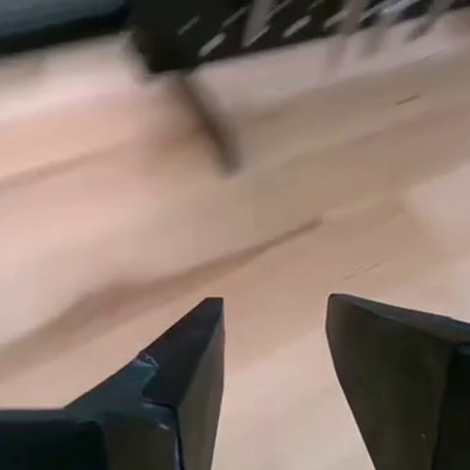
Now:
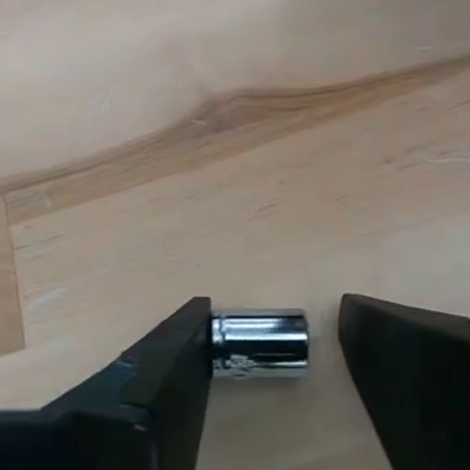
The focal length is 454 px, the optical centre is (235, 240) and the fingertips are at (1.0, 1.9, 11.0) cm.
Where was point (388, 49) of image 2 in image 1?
[206, 244]
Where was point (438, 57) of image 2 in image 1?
[239, 251]
